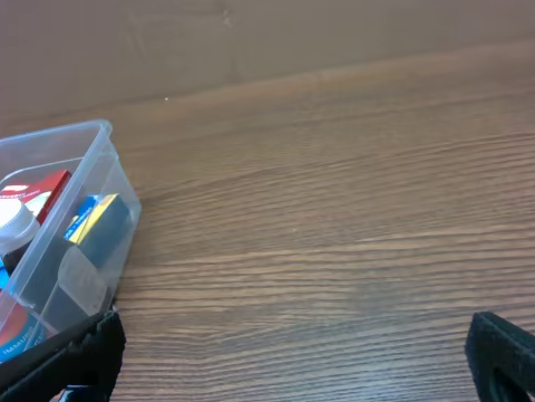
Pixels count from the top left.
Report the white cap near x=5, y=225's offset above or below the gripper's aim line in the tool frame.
Down by 3.3 cm

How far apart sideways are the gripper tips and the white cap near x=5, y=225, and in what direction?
Left by 17.4 cm

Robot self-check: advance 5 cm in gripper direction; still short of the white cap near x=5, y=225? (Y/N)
Y

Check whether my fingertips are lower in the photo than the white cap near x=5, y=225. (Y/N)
Y

